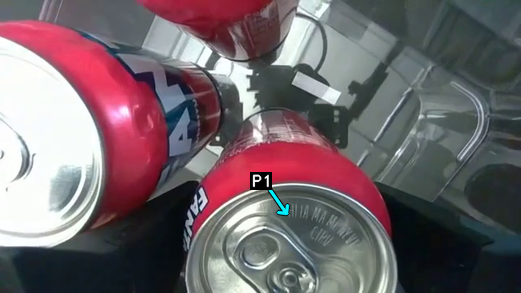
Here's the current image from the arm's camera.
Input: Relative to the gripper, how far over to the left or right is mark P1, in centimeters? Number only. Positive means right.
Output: -0.4
